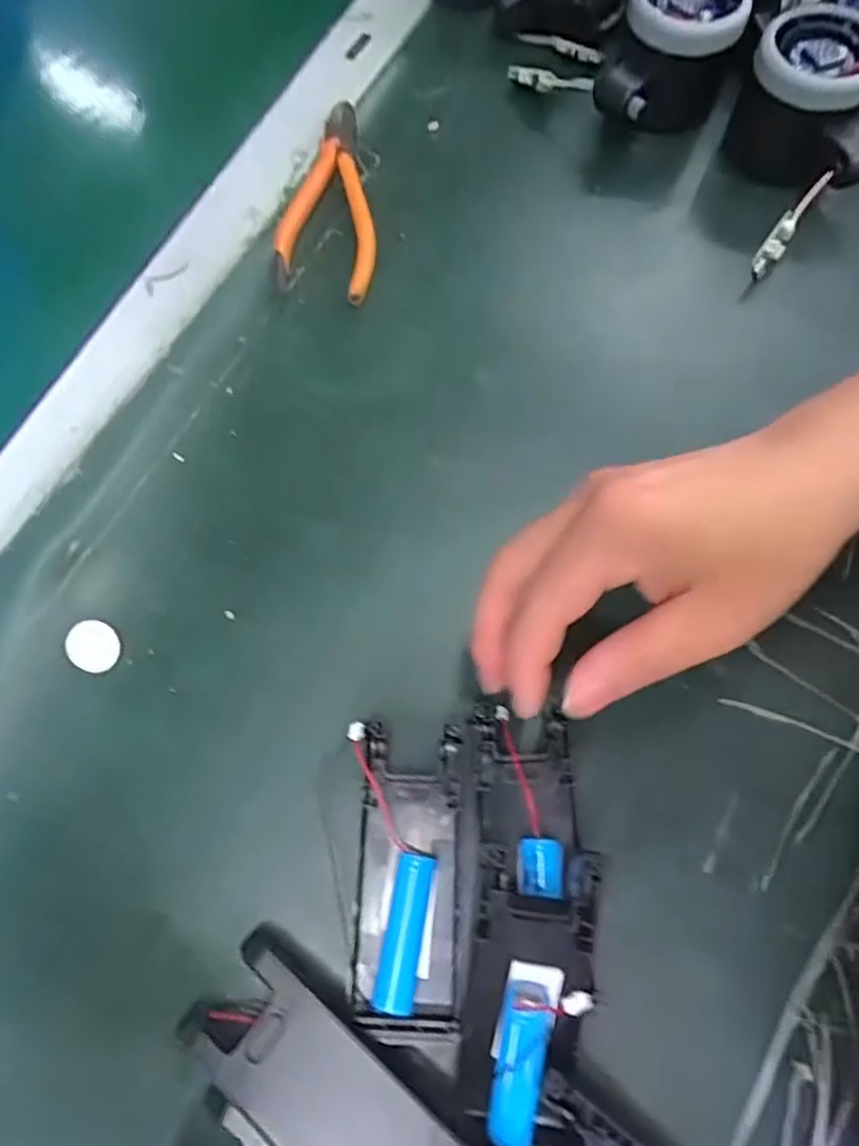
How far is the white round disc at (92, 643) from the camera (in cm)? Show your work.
Edge pixels: (63, 647), (121, 647)
Real size across the line of sight: about 2.4 cm
Apparent size = 121 - 63 = 58 px
Focal length: about 670 px
Distance from the camera = focal length * real size / apparent size = 670 * 2.4 / 58 = 27.7 cm
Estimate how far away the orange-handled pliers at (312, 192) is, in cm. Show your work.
Edge pixels: (350, 103), (350, 304)
Real size across the line of sight: about 10.4 cm
Apparent size = 304 - 103 = 201 px
Distance from the camera = focal length * real size / apparent size = 670 * 10.4 / 201 = 34.7 cm
